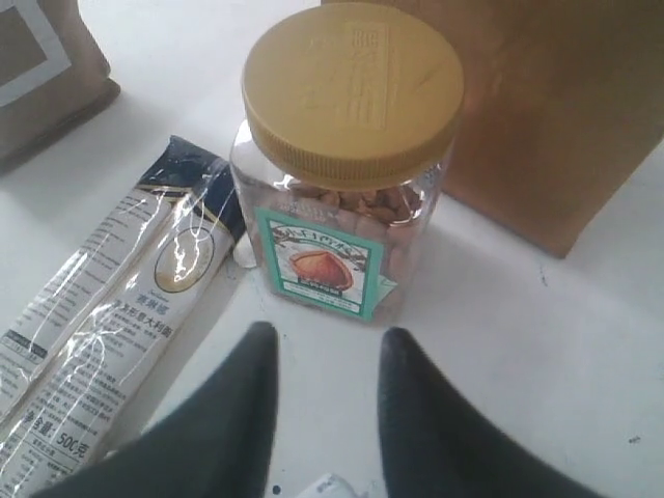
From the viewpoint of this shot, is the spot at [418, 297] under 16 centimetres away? No
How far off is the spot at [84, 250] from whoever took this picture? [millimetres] That's 313 millimetres.
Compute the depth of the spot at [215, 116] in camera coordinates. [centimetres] Roughly 40.6 centimetres from the viewpoint.
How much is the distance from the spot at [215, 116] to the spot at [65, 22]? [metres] Somewhere around 0.116 metres.
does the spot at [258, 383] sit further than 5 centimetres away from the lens Yes
